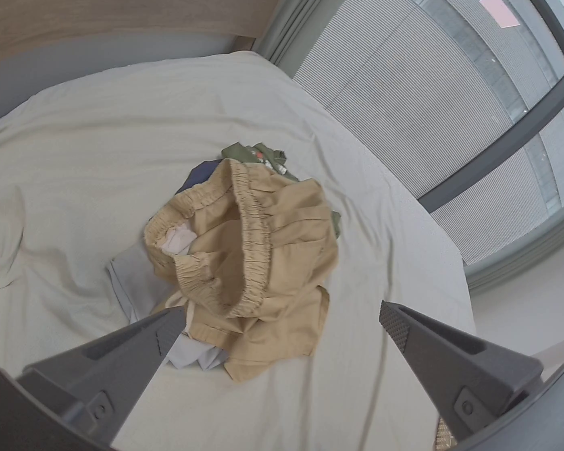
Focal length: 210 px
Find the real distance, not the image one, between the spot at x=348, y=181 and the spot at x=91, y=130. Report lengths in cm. Looks like 75 cm.
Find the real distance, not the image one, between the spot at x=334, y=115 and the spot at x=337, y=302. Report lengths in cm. Looks like 134 cm.
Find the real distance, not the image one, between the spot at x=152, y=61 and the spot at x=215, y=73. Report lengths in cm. Looks like 22 cm.
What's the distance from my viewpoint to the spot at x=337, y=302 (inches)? Maybe 17 in.
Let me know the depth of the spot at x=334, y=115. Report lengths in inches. Maybe 53 in.
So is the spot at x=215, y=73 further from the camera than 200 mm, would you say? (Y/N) Y
